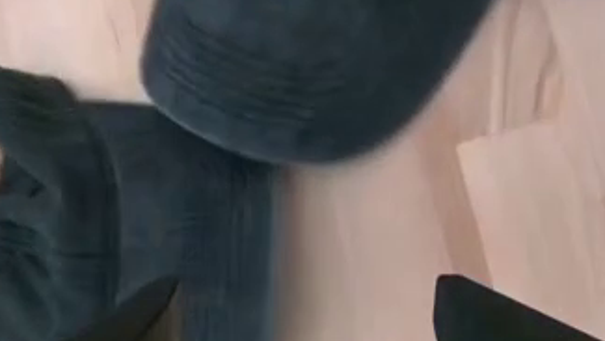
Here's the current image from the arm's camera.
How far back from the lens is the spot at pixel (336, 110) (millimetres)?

That's 254 millimetres.

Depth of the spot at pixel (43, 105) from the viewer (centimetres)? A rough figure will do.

It's 30 centimetres away.

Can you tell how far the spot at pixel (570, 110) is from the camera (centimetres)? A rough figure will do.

24 centimetres or so.

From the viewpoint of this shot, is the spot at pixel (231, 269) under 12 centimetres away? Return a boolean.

False

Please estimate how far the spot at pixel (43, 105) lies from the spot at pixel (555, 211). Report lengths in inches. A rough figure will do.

Around 10 inches.

